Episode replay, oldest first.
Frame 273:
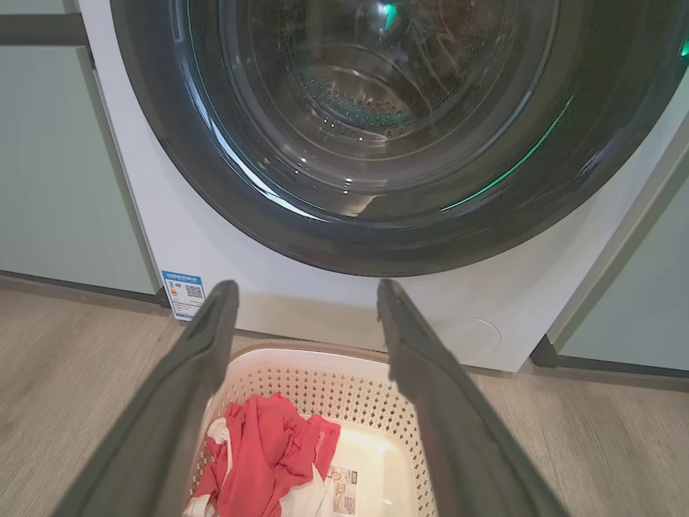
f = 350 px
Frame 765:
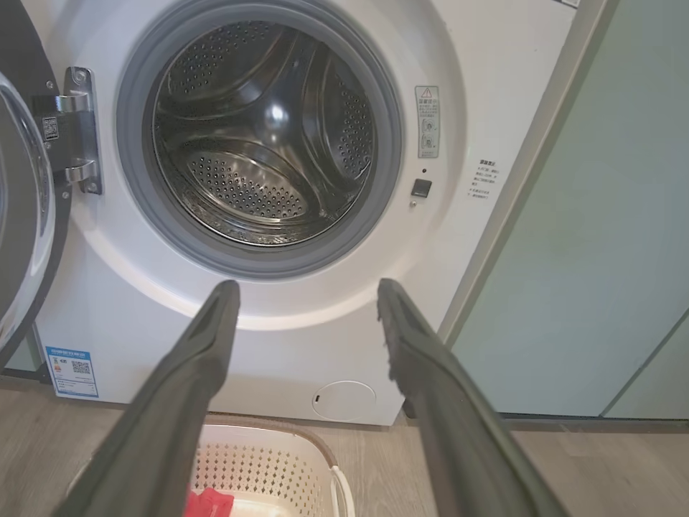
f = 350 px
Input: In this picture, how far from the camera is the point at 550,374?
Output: 66.4 cm
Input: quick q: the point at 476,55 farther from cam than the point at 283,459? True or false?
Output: false
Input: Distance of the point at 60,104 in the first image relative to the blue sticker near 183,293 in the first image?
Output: 31.7 cm
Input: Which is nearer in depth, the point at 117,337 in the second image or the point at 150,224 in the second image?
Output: the point at 150,224 in the second image
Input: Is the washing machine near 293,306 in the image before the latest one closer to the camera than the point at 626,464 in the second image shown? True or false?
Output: true
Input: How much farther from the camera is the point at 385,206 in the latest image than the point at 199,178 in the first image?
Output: 7.2 cm
